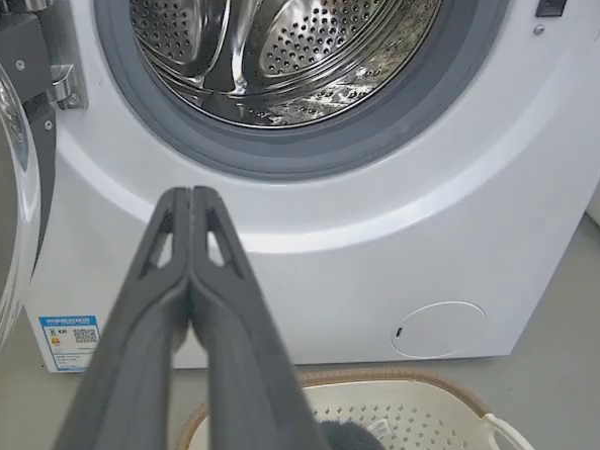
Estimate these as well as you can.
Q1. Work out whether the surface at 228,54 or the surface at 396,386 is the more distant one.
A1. surface at 228,54

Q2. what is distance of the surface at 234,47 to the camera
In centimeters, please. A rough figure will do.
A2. 77

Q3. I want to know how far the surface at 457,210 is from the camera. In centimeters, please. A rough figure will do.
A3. 53

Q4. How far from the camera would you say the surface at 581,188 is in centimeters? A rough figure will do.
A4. 54

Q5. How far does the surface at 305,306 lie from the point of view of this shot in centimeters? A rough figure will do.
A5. 59

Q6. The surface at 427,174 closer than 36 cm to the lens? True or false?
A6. False

